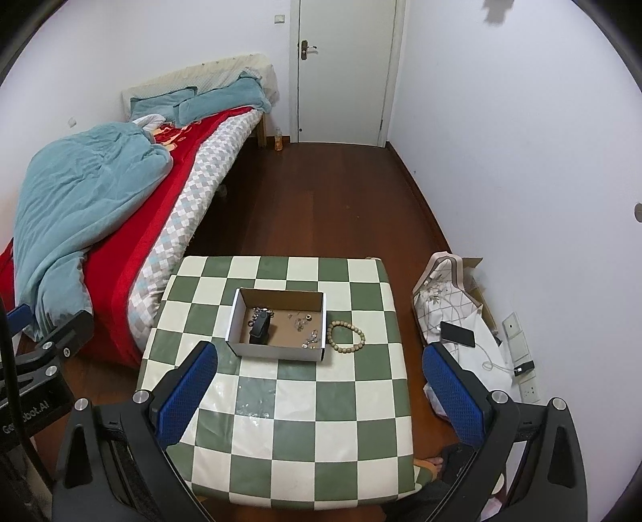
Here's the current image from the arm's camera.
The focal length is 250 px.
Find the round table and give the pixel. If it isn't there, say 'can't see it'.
can't see it
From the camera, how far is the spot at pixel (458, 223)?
About 113.4 cm.
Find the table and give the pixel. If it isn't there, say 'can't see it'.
(281, 402)
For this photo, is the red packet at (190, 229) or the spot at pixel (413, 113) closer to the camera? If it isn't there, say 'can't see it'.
can't see it
